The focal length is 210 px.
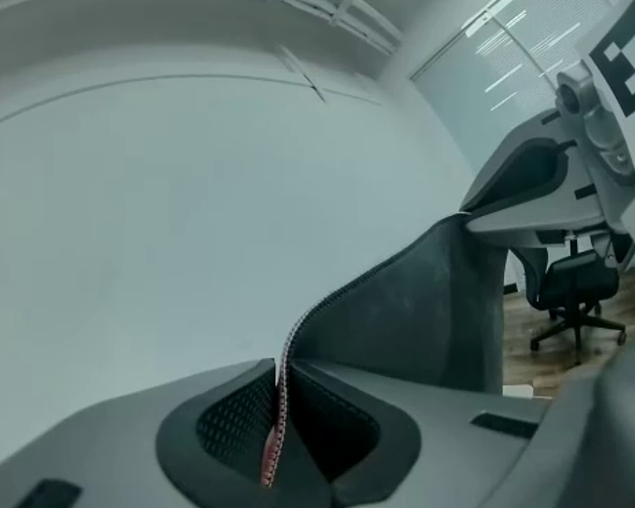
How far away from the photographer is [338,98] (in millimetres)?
1186

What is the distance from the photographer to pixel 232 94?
701 millimetres

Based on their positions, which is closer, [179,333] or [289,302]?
[179,333]

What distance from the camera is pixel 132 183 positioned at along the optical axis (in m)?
0.394

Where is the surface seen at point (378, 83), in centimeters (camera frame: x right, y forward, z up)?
(71.3, 188.6, 179.8)

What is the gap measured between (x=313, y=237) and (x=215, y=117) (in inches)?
21.99

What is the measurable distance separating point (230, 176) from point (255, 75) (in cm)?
72.8

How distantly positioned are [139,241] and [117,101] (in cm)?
55.8

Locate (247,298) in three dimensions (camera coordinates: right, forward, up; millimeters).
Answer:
(-173, 489, -111)

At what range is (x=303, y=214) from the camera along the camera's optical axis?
0.686 meters

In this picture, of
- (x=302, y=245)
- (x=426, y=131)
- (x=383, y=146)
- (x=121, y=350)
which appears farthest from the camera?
(x=426, y=131)

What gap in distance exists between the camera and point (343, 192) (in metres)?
0.851

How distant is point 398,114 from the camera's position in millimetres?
1773

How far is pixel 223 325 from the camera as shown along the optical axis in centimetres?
43.5

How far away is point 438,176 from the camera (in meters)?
1.688

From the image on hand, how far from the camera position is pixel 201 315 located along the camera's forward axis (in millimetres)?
412

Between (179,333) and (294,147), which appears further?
(294,147)

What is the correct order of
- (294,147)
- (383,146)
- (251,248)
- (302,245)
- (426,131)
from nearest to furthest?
(251,248) < (302,245) < (294,147) < (383,146) < (426,131)

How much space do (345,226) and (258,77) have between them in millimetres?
869

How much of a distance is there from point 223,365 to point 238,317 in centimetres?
12.0

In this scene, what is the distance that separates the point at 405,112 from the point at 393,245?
1.706 metres

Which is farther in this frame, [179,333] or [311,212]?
[311,212]

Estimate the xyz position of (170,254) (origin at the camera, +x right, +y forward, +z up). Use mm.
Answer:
(-343, 410, 2)
